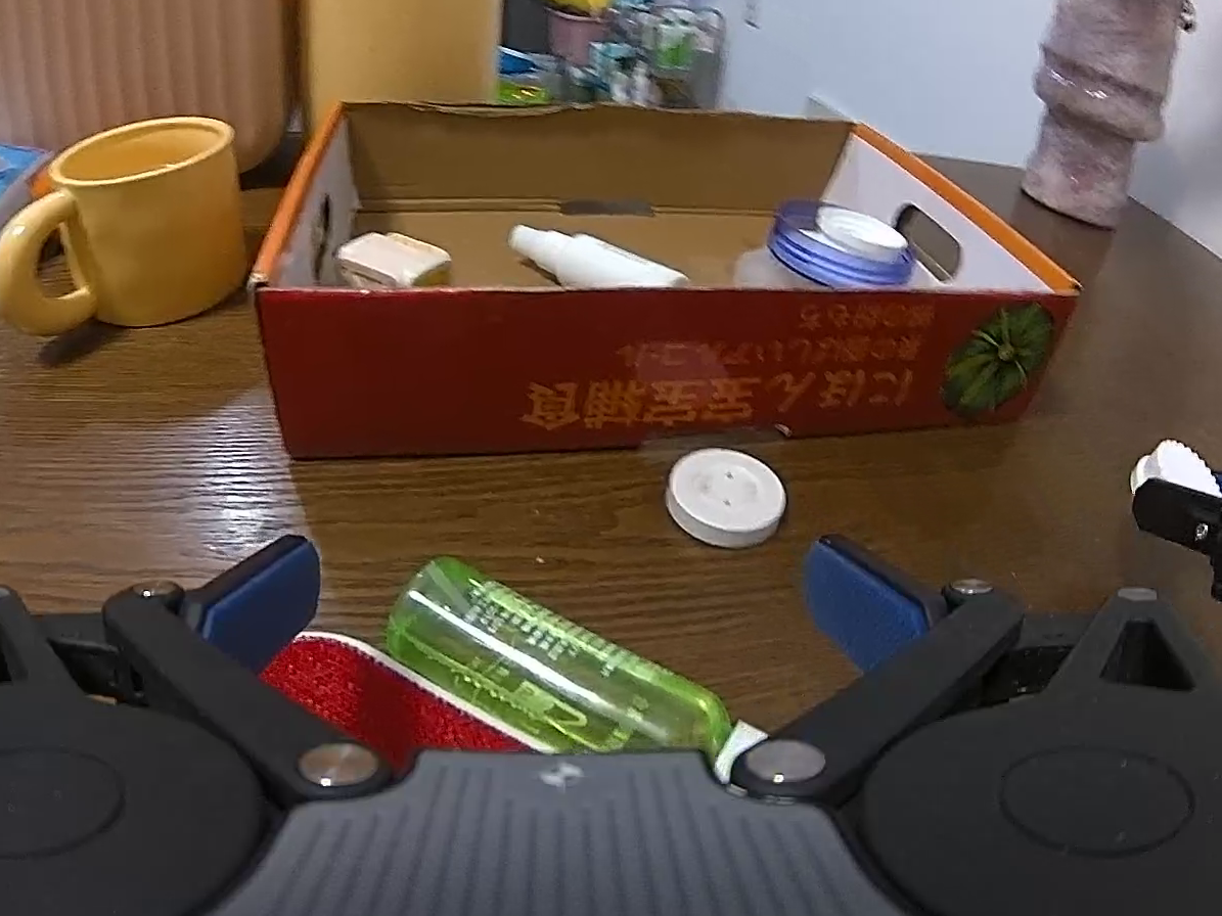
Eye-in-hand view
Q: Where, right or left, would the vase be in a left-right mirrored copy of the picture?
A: left
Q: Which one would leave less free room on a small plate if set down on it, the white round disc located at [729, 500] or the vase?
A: the vase
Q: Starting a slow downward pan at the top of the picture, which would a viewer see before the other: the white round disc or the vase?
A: the vase
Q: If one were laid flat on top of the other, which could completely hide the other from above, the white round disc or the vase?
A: the vase
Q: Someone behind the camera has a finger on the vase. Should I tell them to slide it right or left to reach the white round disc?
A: left
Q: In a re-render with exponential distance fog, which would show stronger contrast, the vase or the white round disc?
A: the white round disc
